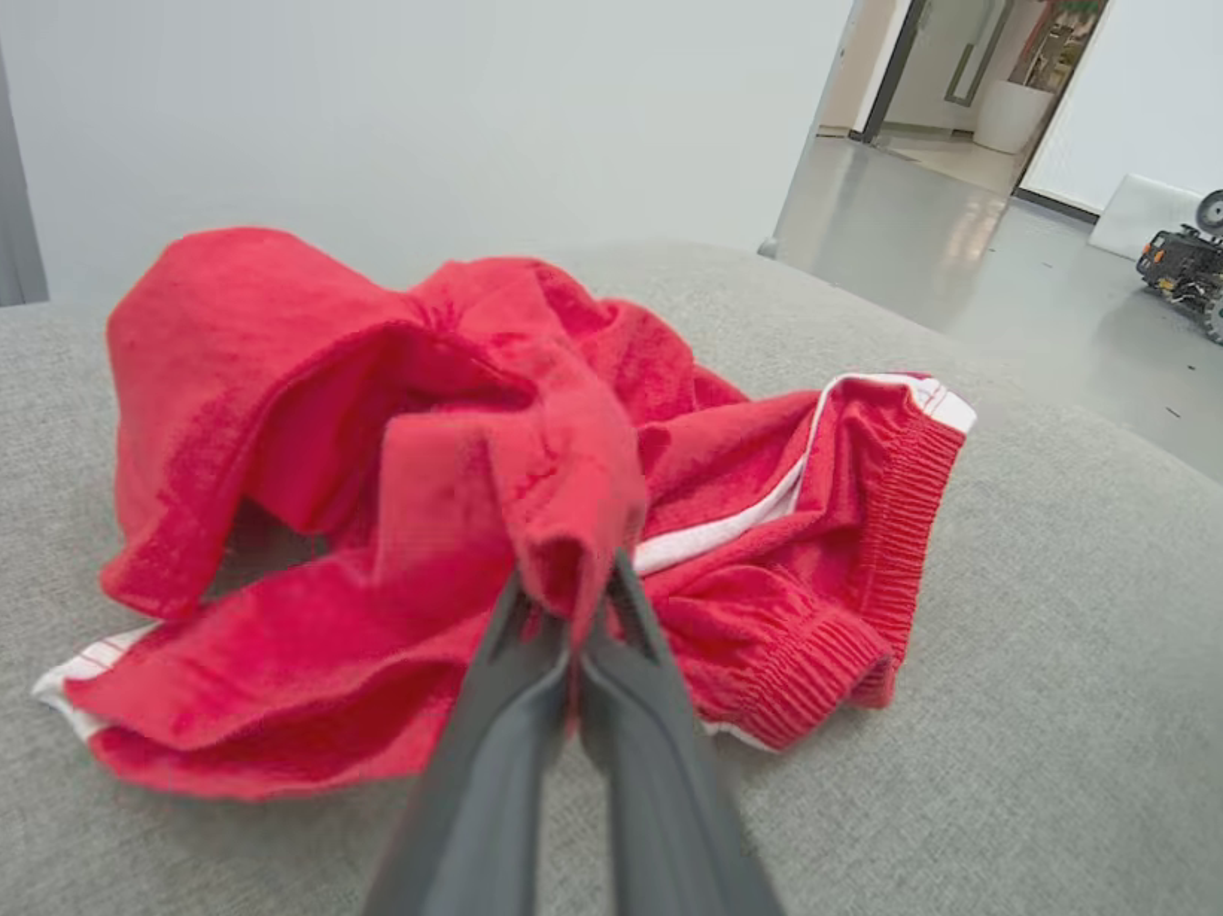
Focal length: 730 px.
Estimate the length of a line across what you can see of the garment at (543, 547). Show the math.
Physical size ≈ 21.4 cm
Edges: (117, 499), (916, 589)
Size in pixels = √((916 − 117)² + (589 − 499)²) = 804 px
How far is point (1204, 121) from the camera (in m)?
3.073
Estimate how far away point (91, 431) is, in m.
0.231
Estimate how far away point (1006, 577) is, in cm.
28.0
